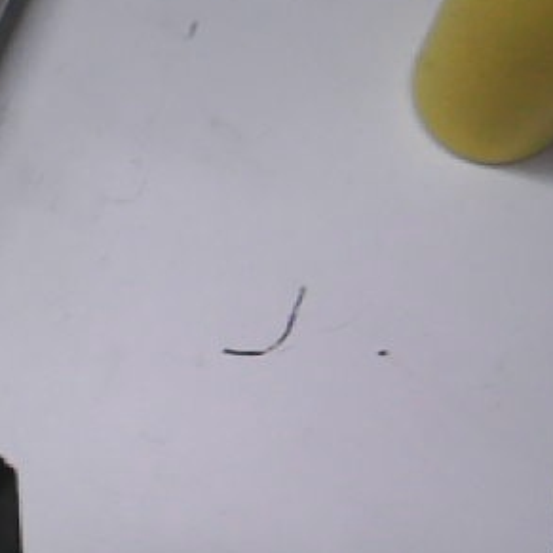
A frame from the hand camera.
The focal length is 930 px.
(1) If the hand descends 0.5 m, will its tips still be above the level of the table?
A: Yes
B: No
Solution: B
